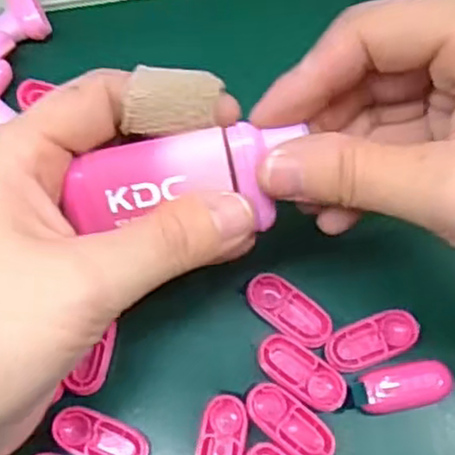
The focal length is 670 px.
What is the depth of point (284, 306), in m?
0.244
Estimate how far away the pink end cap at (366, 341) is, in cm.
24.2
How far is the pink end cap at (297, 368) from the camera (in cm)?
24.0
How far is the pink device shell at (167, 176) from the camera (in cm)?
19.8
